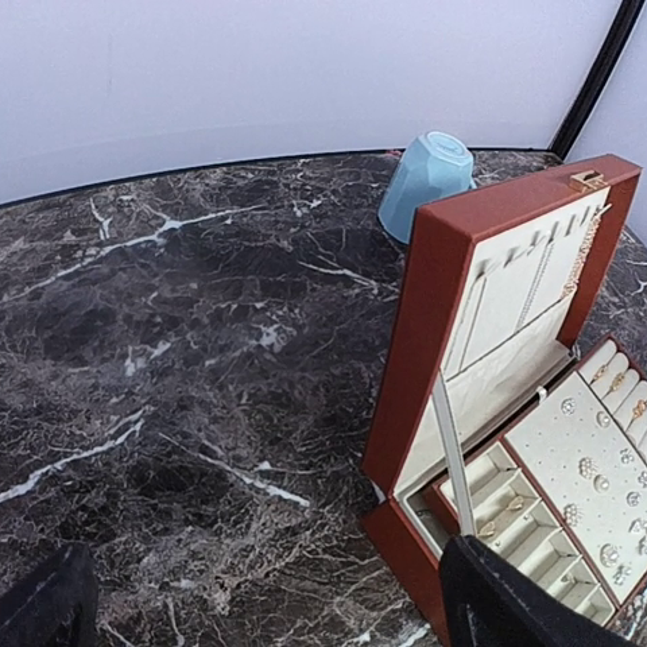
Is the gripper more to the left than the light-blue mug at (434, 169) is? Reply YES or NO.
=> YES
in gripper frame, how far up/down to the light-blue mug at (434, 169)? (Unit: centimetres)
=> 5.9 up
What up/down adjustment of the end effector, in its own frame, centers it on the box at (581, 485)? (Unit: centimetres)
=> 10.9 down
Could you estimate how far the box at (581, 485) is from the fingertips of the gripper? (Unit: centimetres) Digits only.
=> 26.5
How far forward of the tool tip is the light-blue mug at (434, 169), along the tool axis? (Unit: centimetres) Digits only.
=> 37.4
